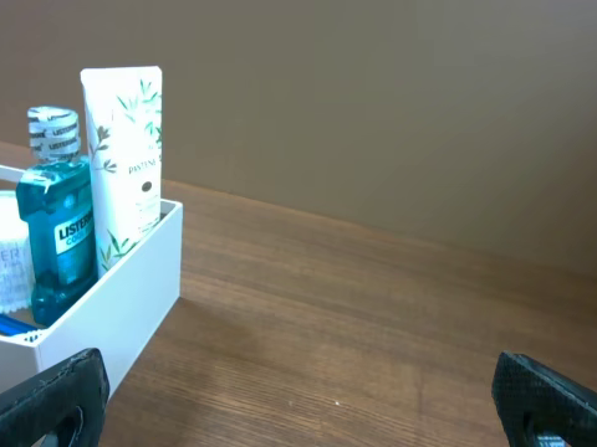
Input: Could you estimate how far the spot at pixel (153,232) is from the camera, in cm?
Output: 30.6 centimetres
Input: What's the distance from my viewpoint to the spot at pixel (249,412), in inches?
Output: 11.7 inches
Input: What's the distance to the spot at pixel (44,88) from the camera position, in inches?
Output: 25.1 inches
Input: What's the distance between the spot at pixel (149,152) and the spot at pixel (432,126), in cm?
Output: 38.7 centimetres
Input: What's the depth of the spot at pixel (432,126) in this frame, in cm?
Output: 54.7 centimetres
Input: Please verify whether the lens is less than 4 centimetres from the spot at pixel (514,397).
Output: nope
